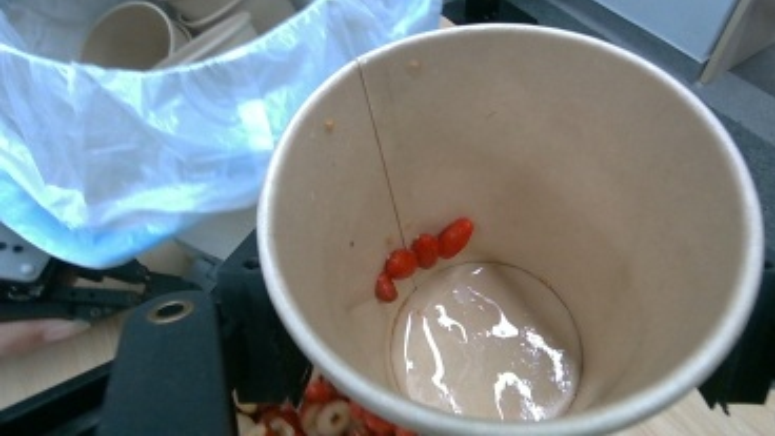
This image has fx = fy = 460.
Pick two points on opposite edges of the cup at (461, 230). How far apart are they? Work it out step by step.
Actual size ≈ 7.3 cm
Opposite edges: (260, 230), (761, 230)
Size in pixels = 761 - 260 = 501 px
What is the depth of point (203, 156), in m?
0.196
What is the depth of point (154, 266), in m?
0.382
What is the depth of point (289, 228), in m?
0.076
